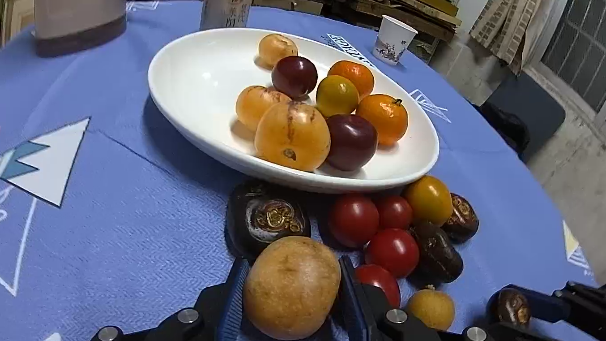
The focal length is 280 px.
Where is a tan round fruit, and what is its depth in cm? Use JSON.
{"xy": [292, 288], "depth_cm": 9.4}
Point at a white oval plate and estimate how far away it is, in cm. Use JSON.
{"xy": [185, 69], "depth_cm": 21.5}
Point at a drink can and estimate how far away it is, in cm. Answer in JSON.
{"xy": [227, 4], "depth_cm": 27.6}
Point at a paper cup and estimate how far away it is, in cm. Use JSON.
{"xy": [395, 40], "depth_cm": 41.8}
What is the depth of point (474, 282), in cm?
16.6
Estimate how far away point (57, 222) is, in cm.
11.5
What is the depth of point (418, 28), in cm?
123.0
